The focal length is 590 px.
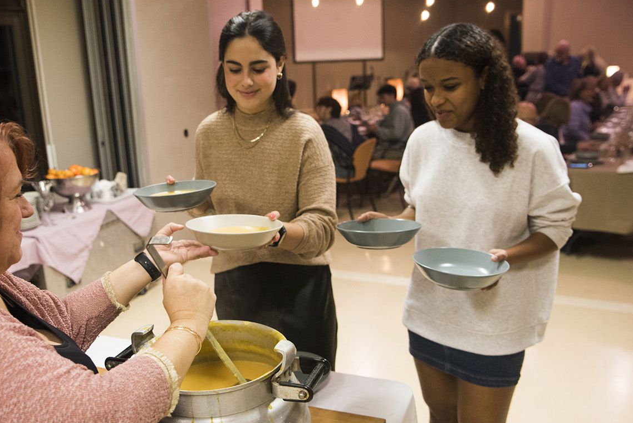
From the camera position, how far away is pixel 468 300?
143 cm

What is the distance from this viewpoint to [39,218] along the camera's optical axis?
3.15 meters

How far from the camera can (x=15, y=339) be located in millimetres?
618

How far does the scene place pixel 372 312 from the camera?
352cm

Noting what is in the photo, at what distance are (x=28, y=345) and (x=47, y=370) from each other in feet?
0.12

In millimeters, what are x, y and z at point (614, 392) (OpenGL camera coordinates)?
(1283, -785, -2641)

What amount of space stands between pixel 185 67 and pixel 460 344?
9.19 feet

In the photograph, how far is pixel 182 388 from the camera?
0.97 meters

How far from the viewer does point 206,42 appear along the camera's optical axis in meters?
3.39

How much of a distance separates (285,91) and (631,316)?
277cm

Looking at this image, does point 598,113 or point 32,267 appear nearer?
point 32,267

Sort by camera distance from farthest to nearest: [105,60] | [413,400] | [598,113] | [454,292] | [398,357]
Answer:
[598,113], [105,60], [398,357], [454,292], [413,400]

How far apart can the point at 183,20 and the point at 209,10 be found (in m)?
0.20

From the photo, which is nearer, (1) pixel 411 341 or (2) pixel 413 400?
(2) pixel 413 400

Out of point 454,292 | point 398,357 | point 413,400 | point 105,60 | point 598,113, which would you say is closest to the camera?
point 413,400

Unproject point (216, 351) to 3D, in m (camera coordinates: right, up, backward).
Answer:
(-0.17, -0.24, -1.00)

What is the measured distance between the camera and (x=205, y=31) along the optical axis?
3410mm

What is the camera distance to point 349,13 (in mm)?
7600

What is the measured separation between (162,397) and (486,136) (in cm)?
96

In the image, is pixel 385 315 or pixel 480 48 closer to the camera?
pixel 480 48

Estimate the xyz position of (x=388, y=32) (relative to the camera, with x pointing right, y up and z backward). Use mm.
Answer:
(1103, 2784, -9399)

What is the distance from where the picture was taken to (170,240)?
3.59 feet

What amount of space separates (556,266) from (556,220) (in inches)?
6.8
